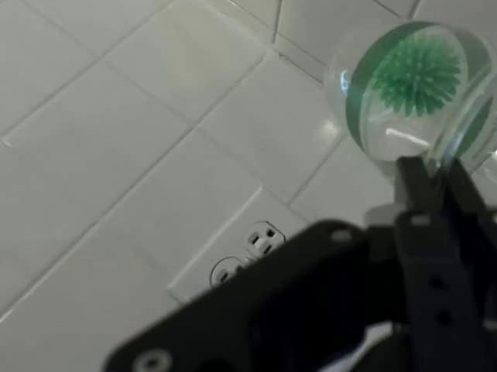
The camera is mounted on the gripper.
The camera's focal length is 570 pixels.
In which horizontal direction must the spiky green ball be translated to be centred in the frame?
left
Is the spiky green ball narrow enough to fit between fingers with a 0.013 m opening? Yes or no?
no
